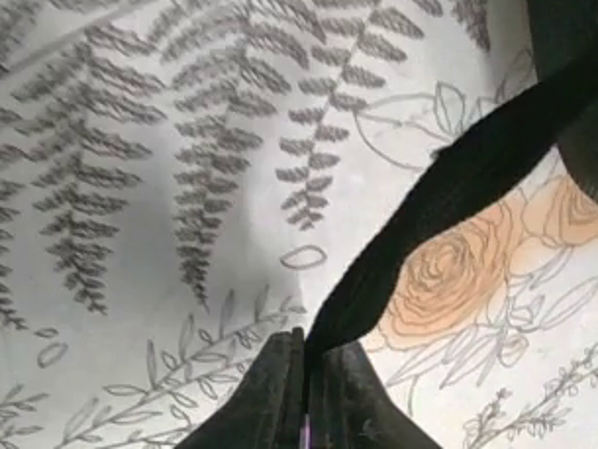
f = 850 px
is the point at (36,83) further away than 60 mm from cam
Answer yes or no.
yes
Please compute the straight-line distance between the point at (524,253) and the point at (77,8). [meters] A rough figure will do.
0.11 m
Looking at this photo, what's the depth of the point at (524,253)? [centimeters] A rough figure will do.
19 cm
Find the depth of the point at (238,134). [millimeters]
134 mm
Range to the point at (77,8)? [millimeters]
112 mm
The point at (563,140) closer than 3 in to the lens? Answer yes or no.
no
